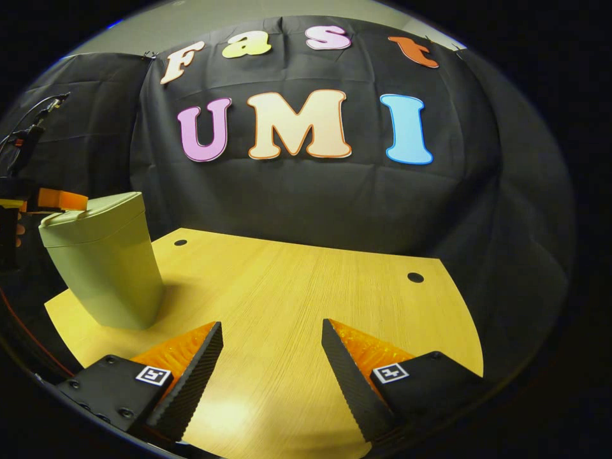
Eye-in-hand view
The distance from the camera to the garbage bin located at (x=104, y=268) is 20 centimetres.
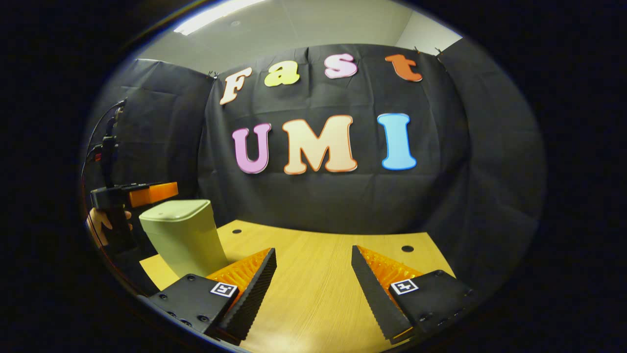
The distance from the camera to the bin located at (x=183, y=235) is 25 centimetres.
